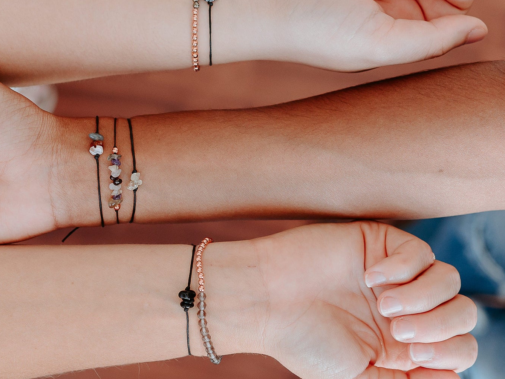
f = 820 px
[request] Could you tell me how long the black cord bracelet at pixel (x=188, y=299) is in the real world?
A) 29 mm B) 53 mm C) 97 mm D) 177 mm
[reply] B)
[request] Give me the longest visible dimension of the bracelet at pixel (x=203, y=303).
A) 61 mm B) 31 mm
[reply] A)
